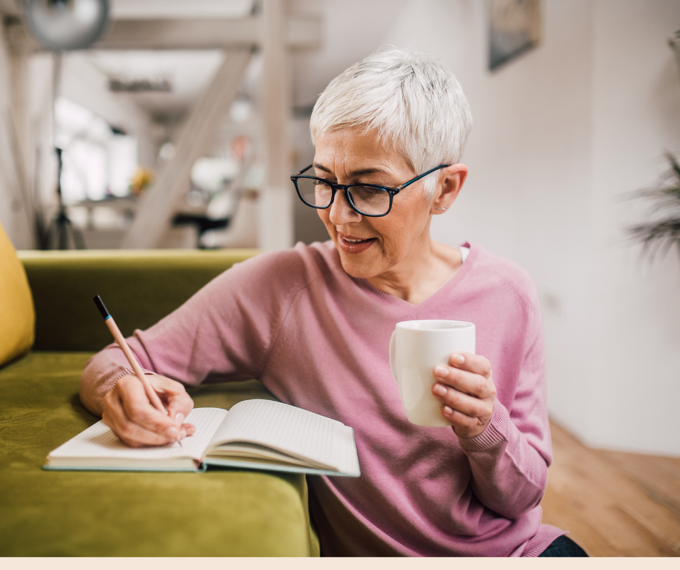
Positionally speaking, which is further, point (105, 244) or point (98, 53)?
point (98, 53)

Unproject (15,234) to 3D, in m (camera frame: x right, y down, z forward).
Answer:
(-2.77, -0.44, 4.11)

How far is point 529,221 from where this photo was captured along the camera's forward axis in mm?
2568

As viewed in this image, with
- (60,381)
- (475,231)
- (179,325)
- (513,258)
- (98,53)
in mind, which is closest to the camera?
(179,325)

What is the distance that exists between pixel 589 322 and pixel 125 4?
5.66 metres

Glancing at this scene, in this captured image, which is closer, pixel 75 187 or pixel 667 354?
pixel 667 354

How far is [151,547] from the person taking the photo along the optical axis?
44 centimetres

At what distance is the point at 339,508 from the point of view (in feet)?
2.37

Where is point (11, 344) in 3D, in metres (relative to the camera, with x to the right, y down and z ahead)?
(-0.73, 0.13, 1.07)

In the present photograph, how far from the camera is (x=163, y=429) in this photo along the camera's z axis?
57 centimetres

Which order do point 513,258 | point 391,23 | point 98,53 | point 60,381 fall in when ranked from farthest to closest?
1. point 98,53
2. point 391,23
3. point 513,258
4. point 60,381

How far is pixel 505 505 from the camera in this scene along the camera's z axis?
728 mm

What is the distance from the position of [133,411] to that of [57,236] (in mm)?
4549

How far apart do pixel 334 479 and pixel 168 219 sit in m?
3.29

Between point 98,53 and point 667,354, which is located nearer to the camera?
point 667,354

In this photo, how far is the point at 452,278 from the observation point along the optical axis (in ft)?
2.66

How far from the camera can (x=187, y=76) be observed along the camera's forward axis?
25.0 feet

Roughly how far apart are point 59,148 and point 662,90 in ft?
11.5

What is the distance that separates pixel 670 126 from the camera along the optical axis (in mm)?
1879

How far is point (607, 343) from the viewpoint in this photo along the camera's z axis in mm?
2004

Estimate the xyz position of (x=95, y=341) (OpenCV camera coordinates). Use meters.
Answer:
(-0.67, 0.16, 1.32)

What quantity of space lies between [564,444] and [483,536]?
1.57 metres

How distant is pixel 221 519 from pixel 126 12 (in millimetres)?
6347
